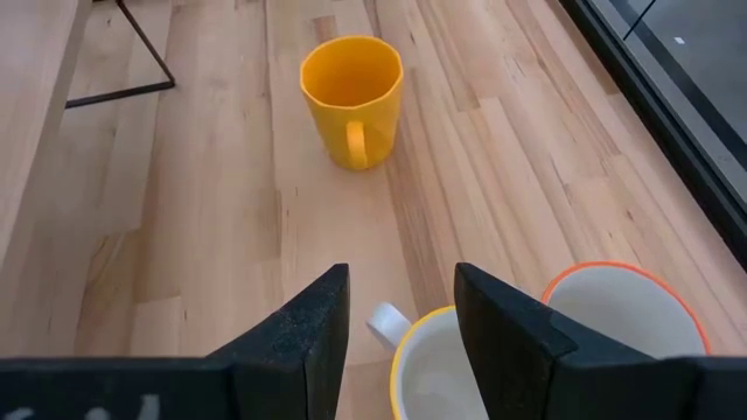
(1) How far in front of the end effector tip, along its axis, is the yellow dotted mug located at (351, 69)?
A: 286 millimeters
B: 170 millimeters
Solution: A: 286 millimeters
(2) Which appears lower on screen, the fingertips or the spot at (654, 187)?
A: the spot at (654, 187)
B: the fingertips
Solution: B: the fingertips
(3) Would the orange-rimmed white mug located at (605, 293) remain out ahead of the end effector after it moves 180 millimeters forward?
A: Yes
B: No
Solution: B: No
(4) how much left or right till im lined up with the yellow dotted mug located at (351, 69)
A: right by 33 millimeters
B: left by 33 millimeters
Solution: B: left by 33 millimeters
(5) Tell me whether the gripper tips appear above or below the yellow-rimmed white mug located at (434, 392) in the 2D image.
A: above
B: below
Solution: A: above
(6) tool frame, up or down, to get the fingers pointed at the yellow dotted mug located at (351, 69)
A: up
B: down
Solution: A: up
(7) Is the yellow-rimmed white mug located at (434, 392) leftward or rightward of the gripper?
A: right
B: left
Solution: A: right
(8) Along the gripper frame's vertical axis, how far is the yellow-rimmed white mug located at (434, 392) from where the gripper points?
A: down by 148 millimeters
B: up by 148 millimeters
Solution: A: down by 148 millimeters
